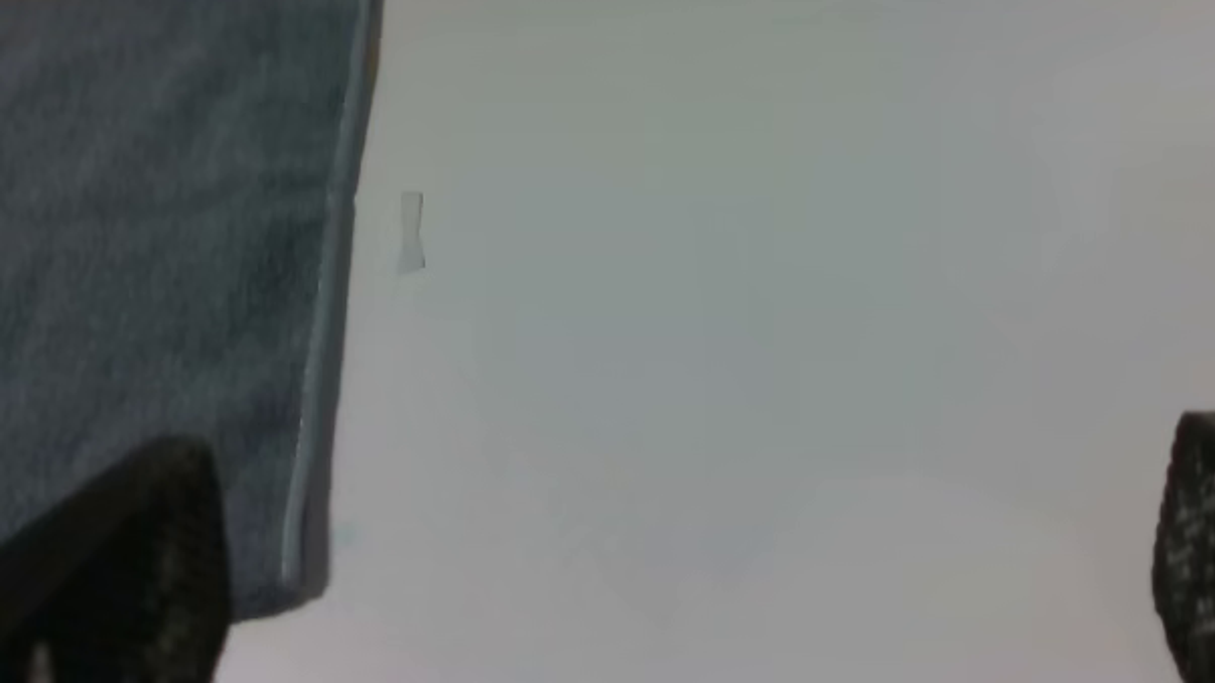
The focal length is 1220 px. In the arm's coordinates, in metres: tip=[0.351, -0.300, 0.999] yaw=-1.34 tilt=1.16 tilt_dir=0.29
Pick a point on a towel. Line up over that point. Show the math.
Towel: at (164, 180)
Where the gripper would land: below the picture
Gap right in the picture ≈ -0.216 m
Gap up in the picture ≈ 0.294 m
Picture right, in the arm's axes = (cos(yaw), sin(yaw)) = (cos(-1.34), sin(-1.34)) = (0.229, -0.973)
Picture up, in the arm's axes = (-sin(yaw), cos(yaw)) = (0.973, 0.229)
Move = gap right * picture right + gap up * picture up = -0.216 * (0.229, -0.973) + 0.294 * (0.973, 0.229) = (0.237, 0.277) m
New position = tip + move = (0.351, -0.300) + (0.237, 0.277) = (0.588, -0.023) m
Length of the move = sqrt(0.237^2 + 0.277^2) = 0.365 m
Lined up before the move (within 0.02 m)? 0.365 >= 0.02, so no
